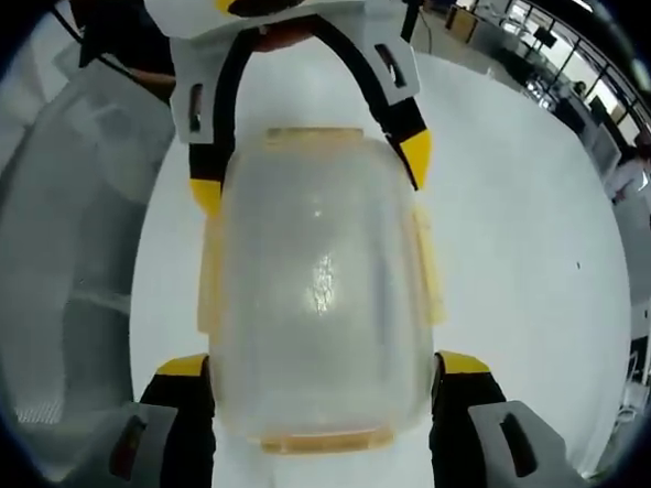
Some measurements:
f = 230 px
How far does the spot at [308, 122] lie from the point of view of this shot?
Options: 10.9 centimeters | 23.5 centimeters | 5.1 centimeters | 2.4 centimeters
23.5 centimeters
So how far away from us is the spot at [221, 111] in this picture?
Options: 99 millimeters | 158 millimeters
99 millimeters
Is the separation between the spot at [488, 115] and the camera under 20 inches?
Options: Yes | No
Yes
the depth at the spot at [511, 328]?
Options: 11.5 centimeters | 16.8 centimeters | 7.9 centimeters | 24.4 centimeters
16.8 centimeters
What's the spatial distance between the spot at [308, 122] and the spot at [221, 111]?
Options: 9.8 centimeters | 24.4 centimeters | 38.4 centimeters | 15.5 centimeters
15.5 centimeters
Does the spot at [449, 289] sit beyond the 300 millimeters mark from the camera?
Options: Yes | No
No
